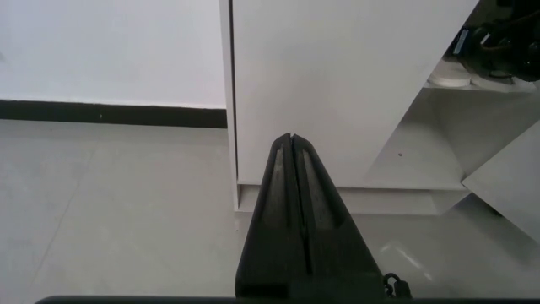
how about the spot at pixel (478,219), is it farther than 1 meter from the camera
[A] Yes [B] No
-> B
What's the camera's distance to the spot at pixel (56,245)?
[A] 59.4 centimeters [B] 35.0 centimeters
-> A
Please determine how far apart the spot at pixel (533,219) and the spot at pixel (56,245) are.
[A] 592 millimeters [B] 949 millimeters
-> B
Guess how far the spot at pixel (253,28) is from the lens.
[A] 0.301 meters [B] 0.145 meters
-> A
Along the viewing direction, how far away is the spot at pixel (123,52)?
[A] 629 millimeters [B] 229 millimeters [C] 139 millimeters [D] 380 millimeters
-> A
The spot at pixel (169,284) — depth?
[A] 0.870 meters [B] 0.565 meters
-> B
